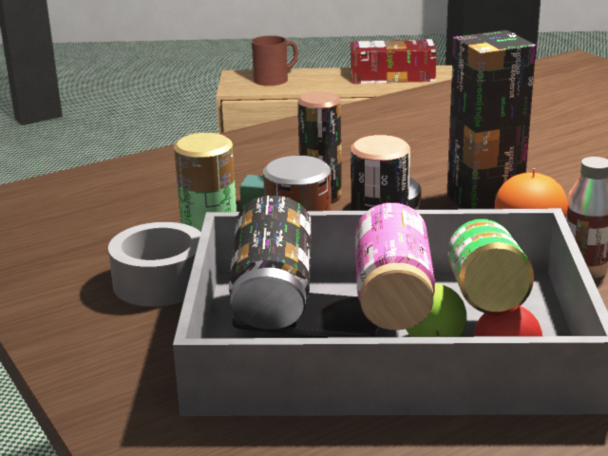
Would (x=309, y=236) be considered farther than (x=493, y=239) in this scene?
Yes

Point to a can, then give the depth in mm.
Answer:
(489, 267), 914 mm

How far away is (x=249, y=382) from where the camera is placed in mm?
901

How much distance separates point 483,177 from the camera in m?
1.241

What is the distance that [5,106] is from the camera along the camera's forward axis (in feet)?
11.706

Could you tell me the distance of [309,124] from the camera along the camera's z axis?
1255 mm

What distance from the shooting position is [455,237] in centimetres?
101.2

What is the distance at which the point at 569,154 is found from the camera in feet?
4.686

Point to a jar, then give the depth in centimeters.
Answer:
(271, 262), 97.3 centimeters

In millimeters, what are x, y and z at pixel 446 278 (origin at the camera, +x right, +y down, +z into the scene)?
(155, 55, 1122)

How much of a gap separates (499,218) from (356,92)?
1145 millimetres

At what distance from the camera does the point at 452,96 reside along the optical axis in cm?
125.3

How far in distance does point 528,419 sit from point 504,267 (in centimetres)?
13.4

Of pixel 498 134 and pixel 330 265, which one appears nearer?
pixel 330 265

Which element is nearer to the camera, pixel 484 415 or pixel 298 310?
pixel 484 415

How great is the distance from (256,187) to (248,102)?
3.146ft

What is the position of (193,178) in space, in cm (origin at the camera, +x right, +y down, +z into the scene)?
(-12.4, -5.6, 115.9)

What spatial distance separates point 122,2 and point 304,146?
309.7 centimetres

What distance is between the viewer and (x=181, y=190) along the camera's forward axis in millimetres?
1177
